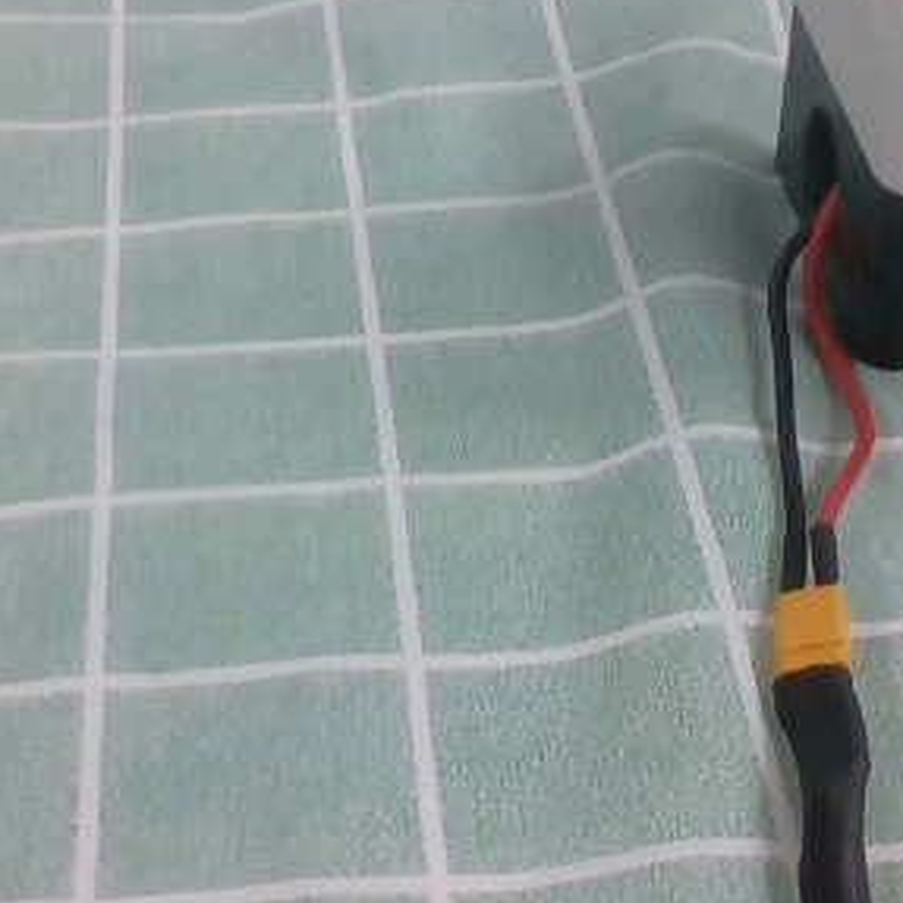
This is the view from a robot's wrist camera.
Measure the width of the yellow connector seen at (807, 637) from the image.
[A] 2.2 centimetres
[B] 1.1 centimetres
Answer: [B]
